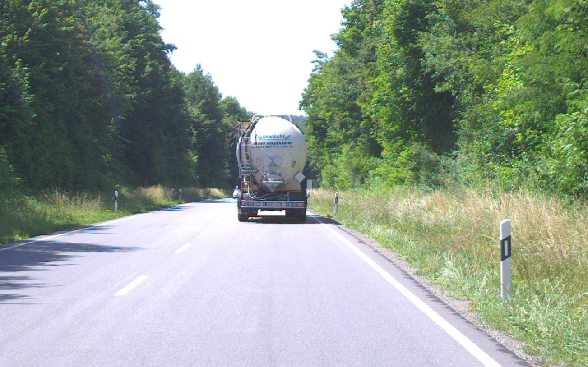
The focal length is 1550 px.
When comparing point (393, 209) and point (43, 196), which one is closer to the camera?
point (393, 209)

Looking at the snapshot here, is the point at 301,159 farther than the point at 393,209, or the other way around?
the point at 301,159

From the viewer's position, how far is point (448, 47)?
55.7m

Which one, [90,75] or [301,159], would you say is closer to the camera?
[301,159]

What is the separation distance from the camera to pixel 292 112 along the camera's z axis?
54.7m

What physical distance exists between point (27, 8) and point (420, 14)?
1875cm

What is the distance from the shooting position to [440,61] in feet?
184

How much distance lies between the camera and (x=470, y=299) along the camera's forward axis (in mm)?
20476

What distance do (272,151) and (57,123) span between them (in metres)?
22.3

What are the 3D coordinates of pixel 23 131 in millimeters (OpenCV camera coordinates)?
(-11554, -2188, 66187)

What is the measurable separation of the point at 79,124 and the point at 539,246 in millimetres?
60671

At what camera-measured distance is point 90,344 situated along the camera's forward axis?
14051 mm

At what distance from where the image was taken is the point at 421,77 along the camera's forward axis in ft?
204

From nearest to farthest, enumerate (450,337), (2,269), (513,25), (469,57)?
(450,337) < (2,269) < (513,25) < (469,57)

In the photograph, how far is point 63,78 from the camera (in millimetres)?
74781

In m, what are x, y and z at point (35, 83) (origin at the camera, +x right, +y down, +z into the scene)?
(-11.17, -4.32, 67.05)

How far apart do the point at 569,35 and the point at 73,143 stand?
45.1 metres

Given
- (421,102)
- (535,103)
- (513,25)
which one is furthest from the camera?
(421,102)

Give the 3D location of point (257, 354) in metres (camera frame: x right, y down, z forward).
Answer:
(-0.31, 1.47, 13.35)

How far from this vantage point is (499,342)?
1439 cm

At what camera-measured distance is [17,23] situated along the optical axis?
229ft

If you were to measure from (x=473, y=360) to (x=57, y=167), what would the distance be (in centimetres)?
6016

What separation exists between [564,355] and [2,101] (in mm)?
49257
